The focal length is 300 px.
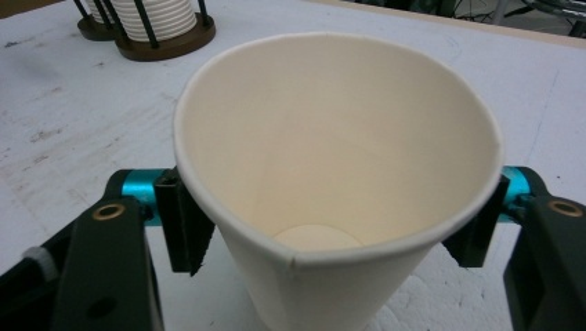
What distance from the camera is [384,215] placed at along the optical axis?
0.10 metres

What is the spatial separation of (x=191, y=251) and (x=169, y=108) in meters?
0.18

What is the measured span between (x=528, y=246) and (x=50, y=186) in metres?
0.24

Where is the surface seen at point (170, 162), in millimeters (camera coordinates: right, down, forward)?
(-79, -2, 193)

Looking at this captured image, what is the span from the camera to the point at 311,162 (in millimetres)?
107

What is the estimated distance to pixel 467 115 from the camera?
73 mm

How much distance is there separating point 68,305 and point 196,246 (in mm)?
41

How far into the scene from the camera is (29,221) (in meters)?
0.17

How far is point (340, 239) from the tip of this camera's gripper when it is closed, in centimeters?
3.0

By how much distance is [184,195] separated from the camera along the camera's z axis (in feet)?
0.25

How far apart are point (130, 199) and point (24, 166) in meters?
0.19

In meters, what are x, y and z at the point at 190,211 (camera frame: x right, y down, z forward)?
(-0.027, 0.012, 0.080)

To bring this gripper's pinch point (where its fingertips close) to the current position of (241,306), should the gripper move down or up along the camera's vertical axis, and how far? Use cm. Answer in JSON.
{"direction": "down", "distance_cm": 5.3}

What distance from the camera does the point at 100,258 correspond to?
0.179 ft

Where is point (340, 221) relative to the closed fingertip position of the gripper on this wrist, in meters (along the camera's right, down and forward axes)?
(0.011, 0.017, 0.013)

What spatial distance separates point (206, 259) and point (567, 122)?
0.23m

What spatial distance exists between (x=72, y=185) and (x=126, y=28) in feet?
0.67

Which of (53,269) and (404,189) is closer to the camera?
(53,269)

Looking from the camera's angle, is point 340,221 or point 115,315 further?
point 340,221

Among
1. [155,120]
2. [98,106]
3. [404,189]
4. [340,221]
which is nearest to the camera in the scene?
[404,189]

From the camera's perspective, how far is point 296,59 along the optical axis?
3.49 inches

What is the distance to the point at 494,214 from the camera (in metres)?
0.08

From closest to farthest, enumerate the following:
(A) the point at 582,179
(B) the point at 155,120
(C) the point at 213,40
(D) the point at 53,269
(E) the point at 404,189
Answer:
(D) the point at 53,269 < (E) the point at 404,189 < (A) the point at 582,179 < (B) the point at 155,120 < (C) the point at 213,40

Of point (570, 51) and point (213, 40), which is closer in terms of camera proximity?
point (570, 51)

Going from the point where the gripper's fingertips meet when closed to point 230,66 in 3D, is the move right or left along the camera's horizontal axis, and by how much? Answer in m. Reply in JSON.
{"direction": "left", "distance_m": 0.026}

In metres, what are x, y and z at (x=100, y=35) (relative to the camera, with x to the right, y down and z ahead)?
(-0.226, -0.153, 0.349)

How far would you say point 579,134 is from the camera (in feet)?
0.59
